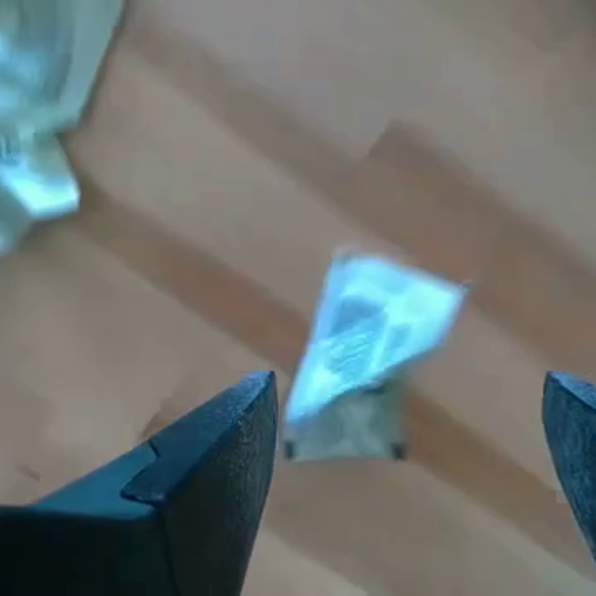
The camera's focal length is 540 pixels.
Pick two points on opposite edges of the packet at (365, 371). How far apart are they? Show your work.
Real span ≈ 5.7 cm
Edge pixels: (336, 458), (402, 267)
Span in pixels = √((402 − 336)² + (458 − 267)²) = 202 px
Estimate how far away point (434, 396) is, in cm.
15.0
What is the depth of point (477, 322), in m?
0.147
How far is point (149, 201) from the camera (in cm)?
13.5
